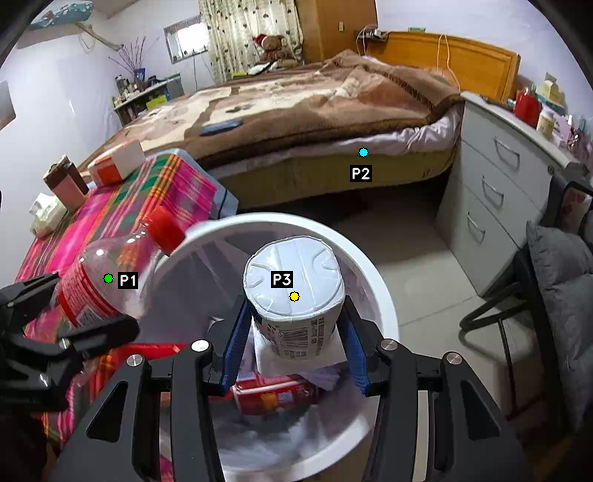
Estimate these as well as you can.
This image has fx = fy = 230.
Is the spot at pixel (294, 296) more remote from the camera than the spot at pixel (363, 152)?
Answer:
No.
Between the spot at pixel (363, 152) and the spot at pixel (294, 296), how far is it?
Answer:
59.0 centimetres.
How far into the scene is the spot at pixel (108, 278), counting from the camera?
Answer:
9.0 centimetres.
